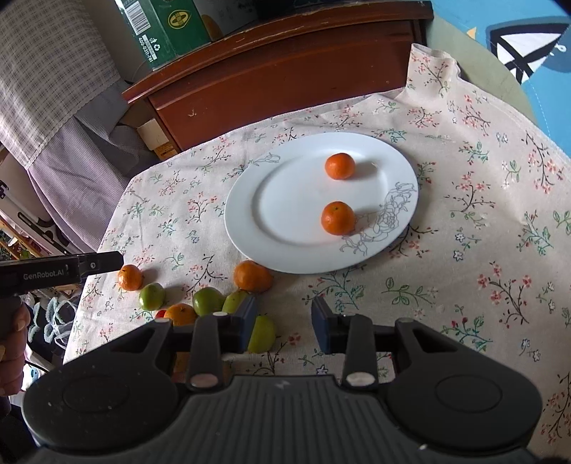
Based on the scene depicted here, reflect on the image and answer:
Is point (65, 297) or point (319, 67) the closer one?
point (319, 67)

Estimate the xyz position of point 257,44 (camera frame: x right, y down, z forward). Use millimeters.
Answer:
(-33, -264, 287)

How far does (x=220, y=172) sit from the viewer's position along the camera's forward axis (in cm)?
36.8

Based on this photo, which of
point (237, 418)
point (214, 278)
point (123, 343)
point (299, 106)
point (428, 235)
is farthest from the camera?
point (299, 106)

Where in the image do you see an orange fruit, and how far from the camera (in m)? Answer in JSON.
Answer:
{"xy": [180, 314], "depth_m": 0.215}

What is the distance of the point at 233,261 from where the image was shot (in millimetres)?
266

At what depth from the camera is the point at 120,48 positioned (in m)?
0.54

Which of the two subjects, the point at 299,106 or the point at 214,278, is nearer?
the point at 214,278

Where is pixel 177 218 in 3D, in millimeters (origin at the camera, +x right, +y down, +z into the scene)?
(-143, -29, 344)

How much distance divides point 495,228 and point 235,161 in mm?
343

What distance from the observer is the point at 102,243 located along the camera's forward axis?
37.7cm

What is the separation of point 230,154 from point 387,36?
303 millimetres

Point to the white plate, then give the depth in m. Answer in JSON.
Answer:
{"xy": [285, 199], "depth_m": 0.286}

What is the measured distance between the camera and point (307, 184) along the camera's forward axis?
29.0cm

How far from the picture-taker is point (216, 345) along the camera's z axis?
0.243 feet

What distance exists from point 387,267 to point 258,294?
113 mm

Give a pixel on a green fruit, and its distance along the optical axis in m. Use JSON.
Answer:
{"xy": [208, 301], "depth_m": 0.216}

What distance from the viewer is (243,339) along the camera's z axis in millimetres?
100

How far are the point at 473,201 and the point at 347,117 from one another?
224 millimetres

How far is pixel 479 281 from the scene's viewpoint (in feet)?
0.55

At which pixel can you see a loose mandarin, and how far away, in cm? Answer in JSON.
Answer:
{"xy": [251, 276], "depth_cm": 21.9}
